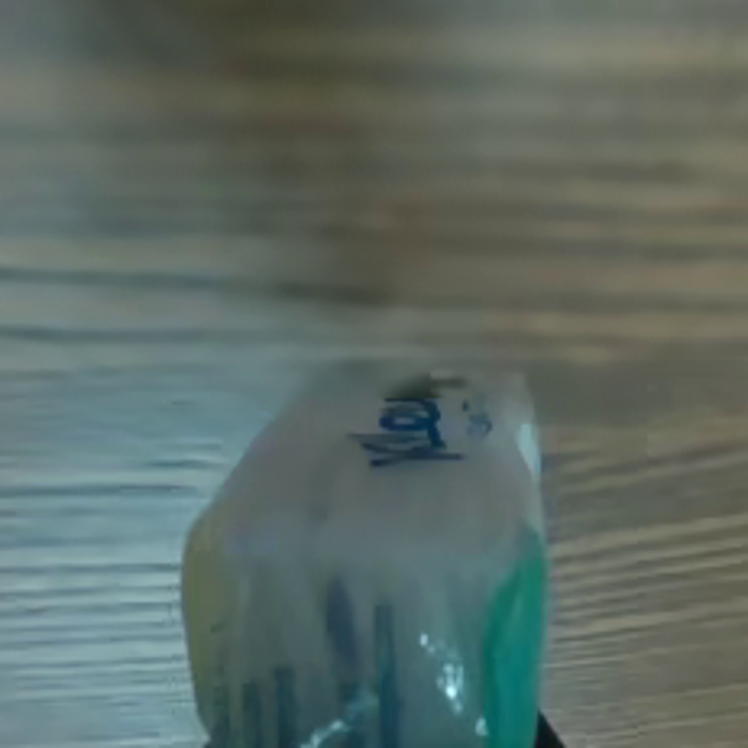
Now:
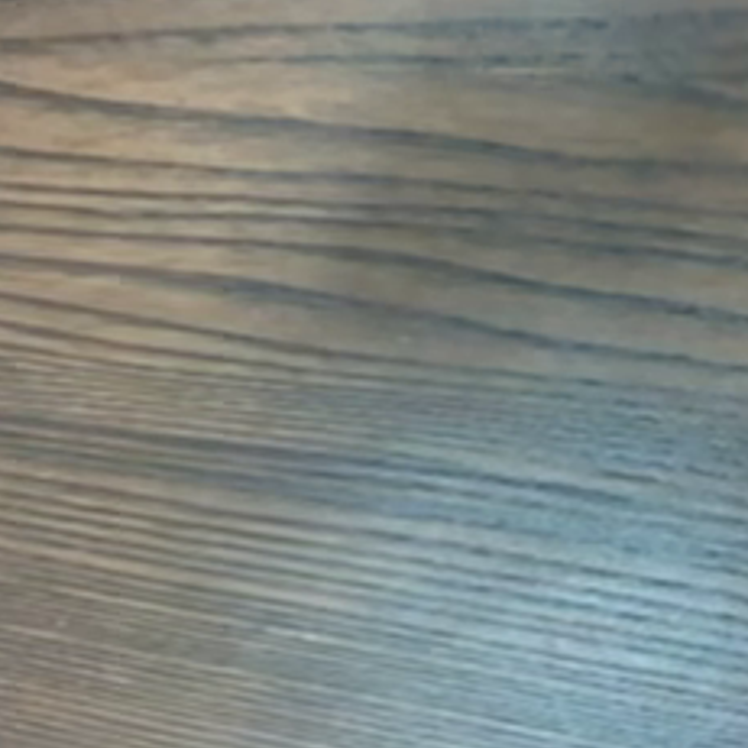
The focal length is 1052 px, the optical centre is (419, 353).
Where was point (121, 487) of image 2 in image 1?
out of view
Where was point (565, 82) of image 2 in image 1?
[24, 42]
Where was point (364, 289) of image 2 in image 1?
out of view
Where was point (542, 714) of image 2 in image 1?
[134, 723]
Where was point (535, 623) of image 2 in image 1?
[108, 634]
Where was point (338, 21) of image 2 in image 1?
out of view
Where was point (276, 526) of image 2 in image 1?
out of view
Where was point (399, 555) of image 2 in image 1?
out of view
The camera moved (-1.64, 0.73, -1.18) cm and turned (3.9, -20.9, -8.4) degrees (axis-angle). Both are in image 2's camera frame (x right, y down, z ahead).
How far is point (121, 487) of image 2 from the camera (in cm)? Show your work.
Same point in image 1: out of view, so can't triangulate
Estimated depth ≈ 21.8 cm
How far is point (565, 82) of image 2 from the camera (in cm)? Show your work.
Same point in image 1: (24, 42)
Lens distortion: small
Without the rotation = (24, 42) rotated by (-3.9, 20.9, 8.4) degrees = (467, 111)
Parallax in x = 467 - 565 = -98 px
Pixels from centre = 467 - 419 = 48 px
Depth = (focal length * move right - pixels from centre * move ahead) / parallax = (1052 * (-1.64) - 48 * (-1.18)) / (-98) = (-1725.28 - (-56.64)) / (-98) = -1668.64 / (-98) = 17.0 cm
